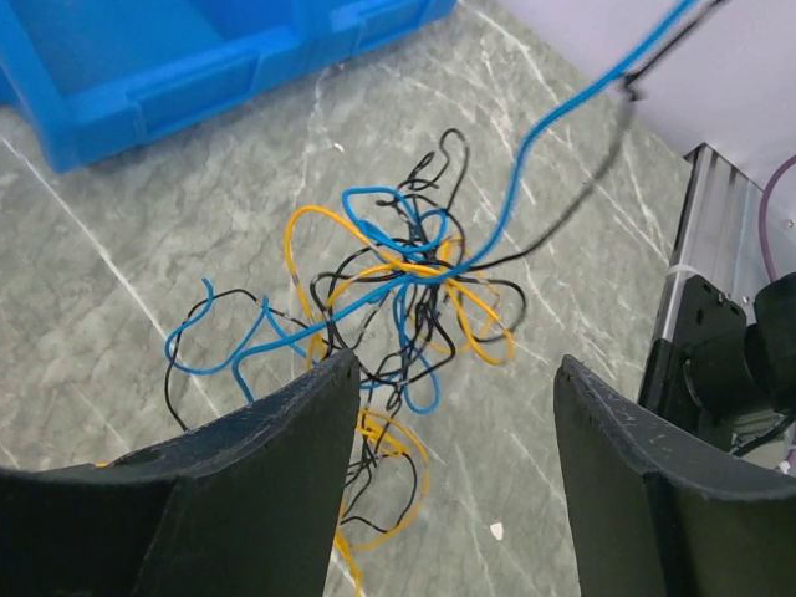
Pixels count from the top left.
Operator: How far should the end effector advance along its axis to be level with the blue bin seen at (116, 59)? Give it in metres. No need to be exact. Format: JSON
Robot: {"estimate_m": 0.22}
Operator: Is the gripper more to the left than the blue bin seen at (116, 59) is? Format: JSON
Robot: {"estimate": false}
